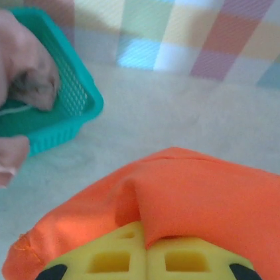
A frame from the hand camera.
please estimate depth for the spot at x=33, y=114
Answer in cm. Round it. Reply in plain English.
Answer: Somewhere near 47 cm.
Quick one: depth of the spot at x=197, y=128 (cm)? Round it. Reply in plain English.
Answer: The camera is 54 cm from the spot at x=197, y=128.
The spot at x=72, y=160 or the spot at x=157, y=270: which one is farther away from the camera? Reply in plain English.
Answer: The spot at x=72, y=160 is farther.
